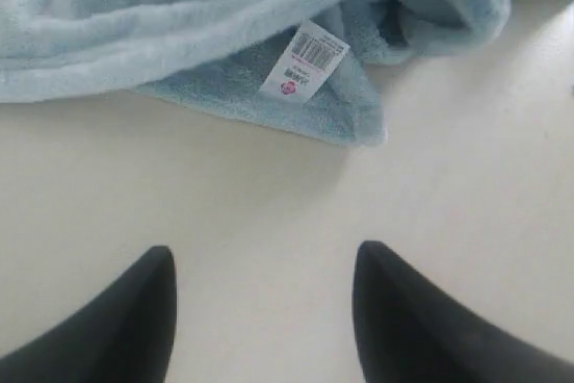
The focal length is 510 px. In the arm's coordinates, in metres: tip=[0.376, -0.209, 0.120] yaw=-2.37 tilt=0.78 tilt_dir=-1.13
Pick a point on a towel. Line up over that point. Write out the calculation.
Towel: at (25, 45)
Spot straight below the gripper: (177, 337)
Gap right in the image ≈ -0.089 m
Gap up in the image ≈ 0.144 m
Image right, in the arm's axes = (cos(yaw), sin(yaw)) = (cos(-2.37), sin(-2.37)) = (-0.717, -0.697)
Image up, in the arm's axes = (-sin(yaw), cos(yaw)) = (0.697, -0.717)
Move = gap right * image right + gap up * image up = -0.089 * (-0.717, -0.697) + 0.144 * (0.697, -0.717) = (0.164, -0.041) m
Target = tip + move = (0.376, -0.209) + (0.164, -0.041) = (0.540, -0.250) m
Length of the move = sqrt(0.164^2 + (-0.041)^2) = 0.169 m
Lined up before moving (within 0.02 m)? 0.169 >= 0.02, so no
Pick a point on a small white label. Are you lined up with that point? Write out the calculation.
Small white label: at (314, 53)
Spot straight below the gripper: (177, 337)
Gap right in the image ≈ 0.051 m
Gap up in the image ≈ 0.134 m
Image right, in the arm's axes = (cos(yaw), sin(yaw)) = (cos(-2.37), sin(-2.37)) = (-0.717, -0.697)
Image up, in the arm's axes = (-sin(yaw), cos(yaw)) = (0.697, -0.717)
Move = gap right * image right + gap up * image up = 0.051 * (-0.717, -0.697) + 0.134 * (0.697, -0.717) = (0.057, -0.132) m
Target = tip + move = (0.376, -0.209) + (0.057, -0.132) = (0.433, -0.341) m
Length of the move = sqrt(0.057^2 + (-0.132)^2) = 0.144 m
Lined up (within 0.02 m)? 0.144 >= 0.02, so no
